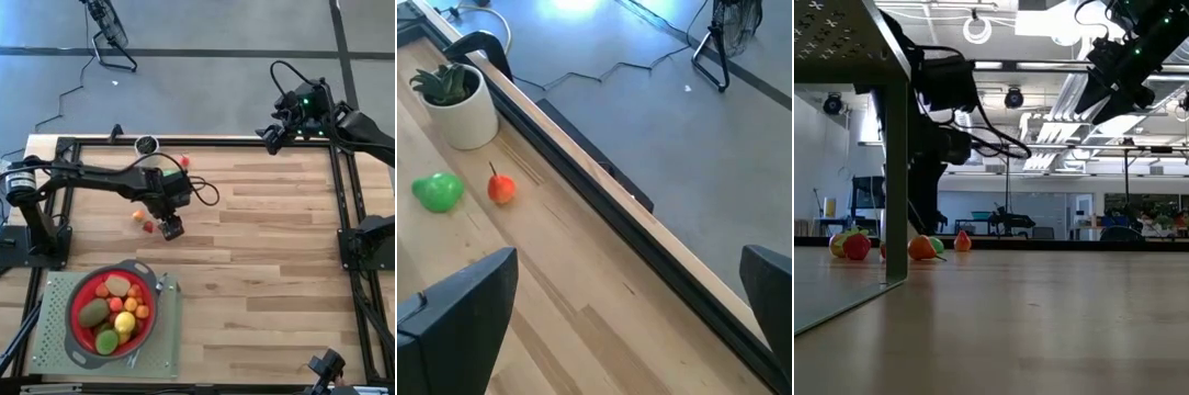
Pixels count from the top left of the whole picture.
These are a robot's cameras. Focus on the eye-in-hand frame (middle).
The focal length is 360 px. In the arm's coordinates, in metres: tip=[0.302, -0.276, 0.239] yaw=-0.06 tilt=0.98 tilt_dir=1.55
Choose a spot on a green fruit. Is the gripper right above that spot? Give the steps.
Green fruit: at (439, 192)
Spot straight below the gripper: (631, 380)
Gap right in the picture ≈ -0.208 m
Gap up in the picture ≈ 0.187 m
Picture right, in the arm's axes = (cos(yaw), sin(yaw)) = (cos(-0.06), sin(-0.06)) = (0.998, -0.060)
Picture up, in the arm's axes = (-sin(yaw), cos(yaw)) = (0.060, 0.998)
Move = gap right × picture right + gap up × picture up = -0.208 × (0.998, -0.060) + 0.187 × (0.060, 0.998) = (-0.196, 0.199) m
Target = tip + move = (0.302, -0.276) + (-0.196, 0.199) = (0.106, -0.077) m
Distance to move = √((-0.196)² + 0.199²) = 0.279 m
Lined up (within 0.02 m)? 0.279 ≥ 0.02, so no
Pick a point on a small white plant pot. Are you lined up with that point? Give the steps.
Small white plant pot: at (463, 104)
Spot straight below the gripper: (631, 380)
Gap right in the picture ≈ -0.176 m
Gap up in the picture ≈ 0.266 m
Picture right, in the arm's axes = (cos(yaw), sin(yaw)) = (cos(-0.06), sin(-0.06)) = (0.998, -0.060)
Picture up, in the arm's axes = (-sin(yaw), cos(yaw)) = (0.060, 0.998)
Move = gap right × picture right + gap up × picture up = -0.176 × (0.998, -0.060) + 0.266 × (0.060, 0.998) = (-0.160, 0.276) m
Target = tip + move = (0.302, -0.276) + (-0.160, 0.276) = (0.142, 0.000) m
Distance to move = √((-0.160)² + 0.276²) = 0.319 m
Lined up (within 0.02 m)? 0.319 ≥ 0.02, so no
